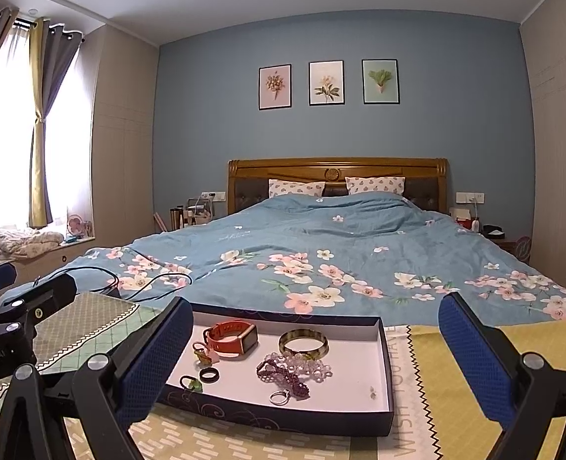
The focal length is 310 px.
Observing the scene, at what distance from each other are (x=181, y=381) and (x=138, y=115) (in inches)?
118.19

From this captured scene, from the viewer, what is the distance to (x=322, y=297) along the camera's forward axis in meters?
0.68

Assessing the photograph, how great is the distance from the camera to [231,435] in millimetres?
222

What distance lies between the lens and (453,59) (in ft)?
6.44

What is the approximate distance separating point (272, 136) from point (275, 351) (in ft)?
7.77

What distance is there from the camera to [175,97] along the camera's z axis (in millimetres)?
2762

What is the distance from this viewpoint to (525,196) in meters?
1.97

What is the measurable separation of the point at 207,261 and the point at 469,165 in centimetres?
213.5

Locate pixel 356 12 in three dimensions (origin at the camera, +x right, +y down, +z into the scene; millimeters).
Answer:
(602, -1925, 2130)

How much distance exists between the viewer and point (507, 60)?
5.891 ft

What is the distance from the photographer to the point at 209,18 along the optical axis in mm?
2284

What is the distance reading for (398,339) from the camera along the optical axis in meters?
0.37

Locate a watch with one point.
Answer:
(233, 338)

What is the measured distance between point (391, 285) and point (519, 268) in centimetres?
48.6

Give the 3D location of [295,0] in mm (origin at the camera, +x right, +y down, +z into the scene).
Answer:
(56, -1917, 2020)

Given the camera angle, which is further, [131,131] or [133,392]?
[131,131]

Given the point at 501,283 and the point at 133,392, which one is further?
the point at 501,283

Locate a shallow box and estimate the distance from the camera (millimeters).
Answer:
(273, 417), 225 millimeters

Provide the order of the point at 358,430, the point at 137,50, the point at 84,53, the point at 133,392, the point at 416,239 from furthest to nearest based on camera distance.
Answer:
the point at 137,50
the point at 84,53
the point at 416,239
the point at 358,430
the point at 133,392
